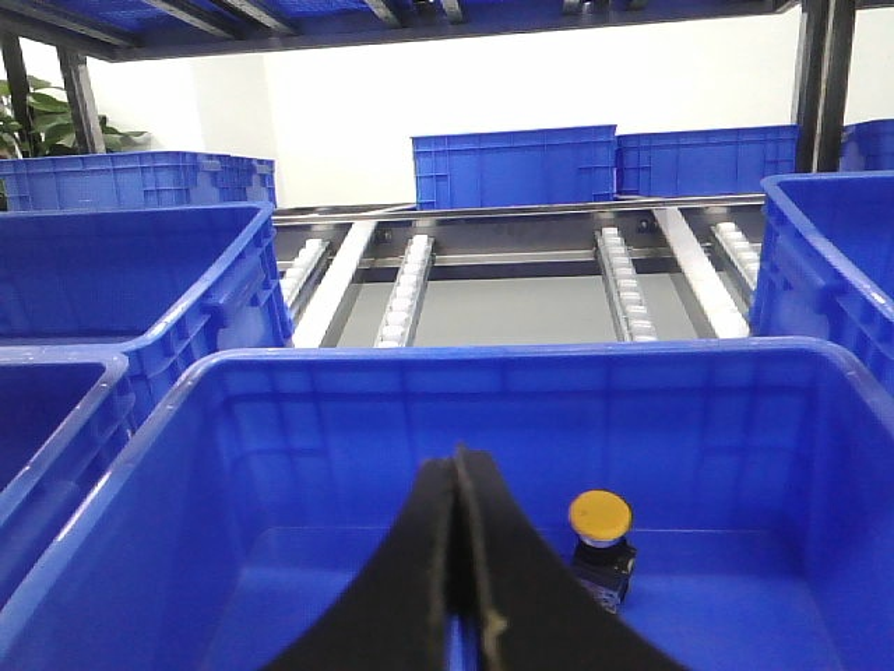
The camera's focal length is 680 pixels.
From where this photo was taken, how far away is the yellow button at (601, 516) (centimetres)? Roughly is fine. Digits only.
43
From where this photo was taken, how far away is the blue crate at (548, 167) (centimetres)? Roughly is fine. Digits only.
139
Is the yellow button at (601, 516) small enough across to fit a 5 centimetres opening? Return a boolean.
True
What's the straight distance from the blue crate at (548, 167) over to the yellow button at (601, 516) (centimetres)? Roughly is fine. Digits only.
106
